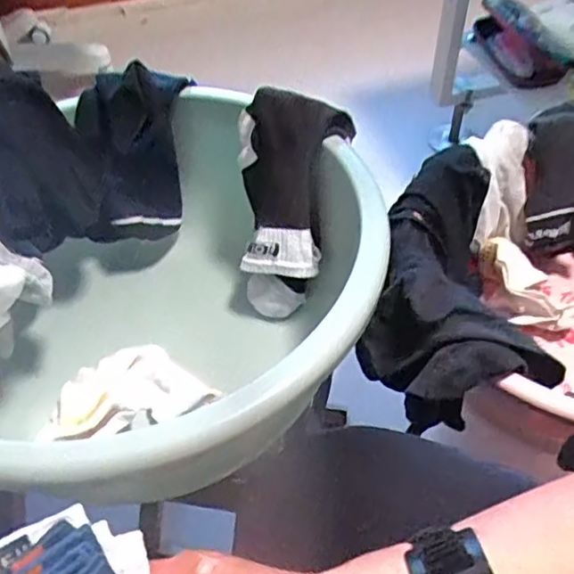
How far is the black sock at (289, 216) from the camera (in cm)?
54.0
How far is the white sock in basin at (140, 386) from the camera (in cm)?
49.7
